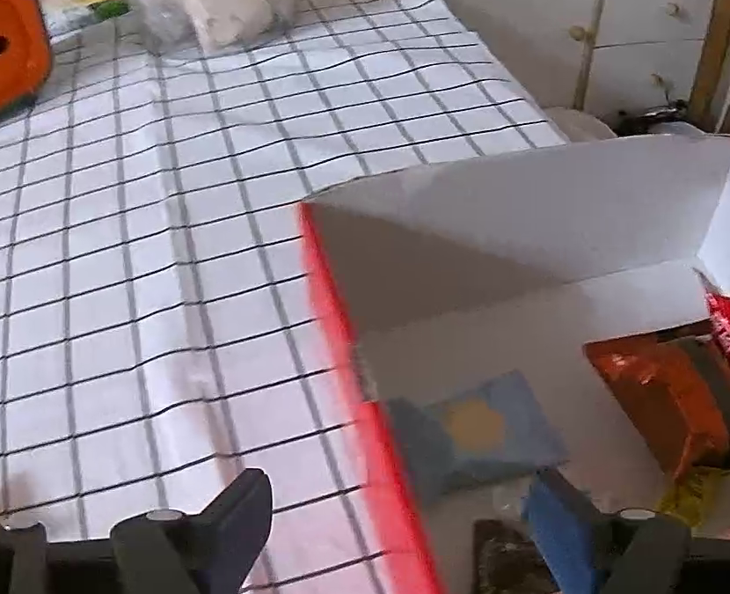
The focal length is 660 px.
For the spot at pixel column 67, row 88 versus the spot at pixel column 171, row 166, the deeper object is the spot at pixel column 67, row 88.
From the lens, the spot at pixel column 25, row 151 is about 552 millimetres away.
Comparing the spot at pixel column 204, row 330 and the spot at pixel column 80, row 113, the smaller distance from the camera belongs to the spot at pixel column 204, row 330.
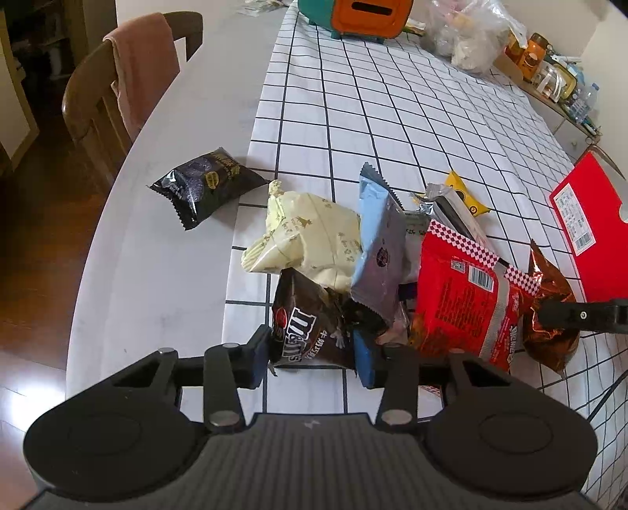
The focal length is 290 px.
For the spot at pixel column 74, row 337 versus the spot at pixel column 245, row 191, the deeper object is the spot at pixel column 245, row 191.
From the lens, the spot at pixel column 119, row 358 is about 148 millimetres away.
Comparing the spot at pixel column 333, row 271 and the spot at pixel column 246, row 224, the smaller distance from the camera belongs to the spot at pixel column 333, row 271.
